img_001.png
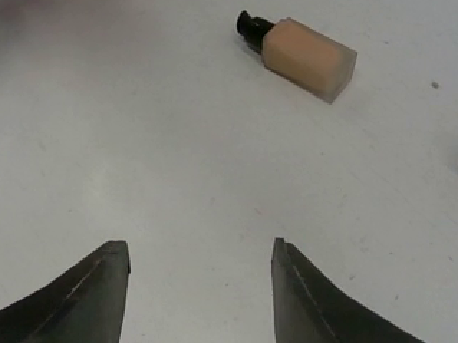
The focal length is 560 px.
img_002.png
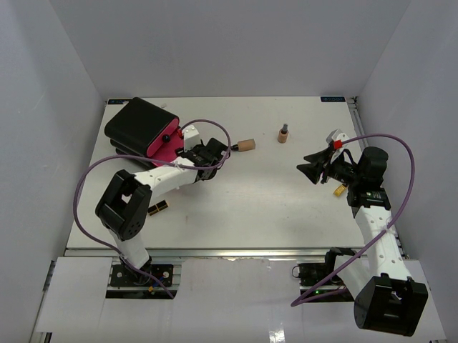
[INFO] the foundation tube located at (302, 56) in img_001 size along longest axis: 4 in.
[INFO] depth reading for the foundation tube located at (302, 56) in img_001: 17 in.
